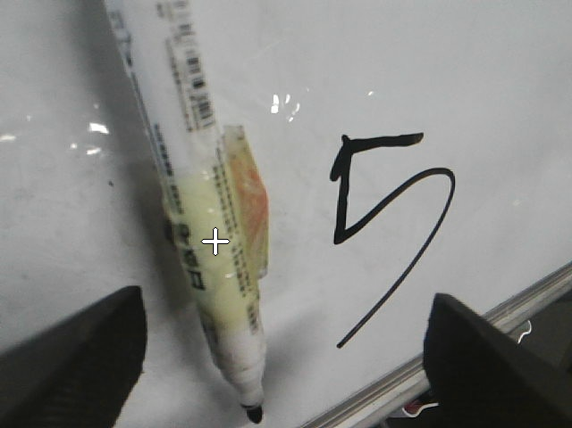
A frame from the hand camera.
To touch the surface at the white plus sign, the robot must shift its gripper 1 inch left, 1 inch up and 0 inches back.
